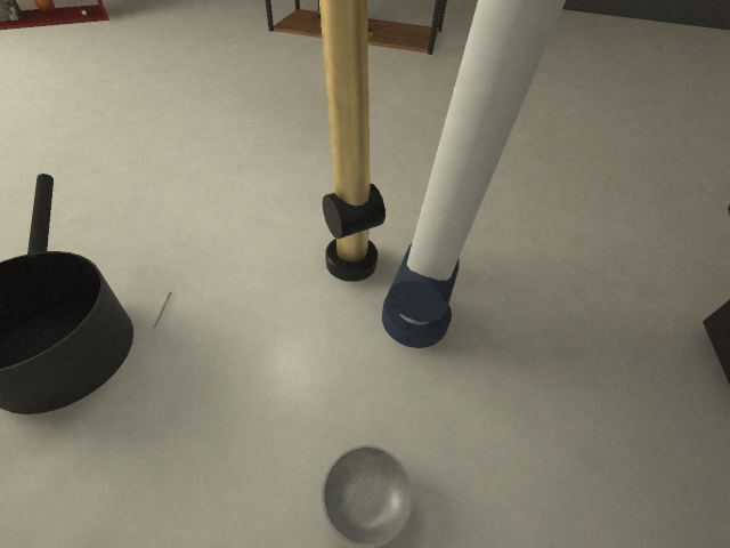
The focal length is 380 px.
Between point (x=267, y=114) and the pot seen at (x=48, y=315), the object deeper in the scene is point (x=267, y=114).
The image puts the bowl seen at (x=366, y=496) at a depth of 46.6 centimetres.
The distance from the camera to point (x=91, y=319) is 49.2 centimetres.
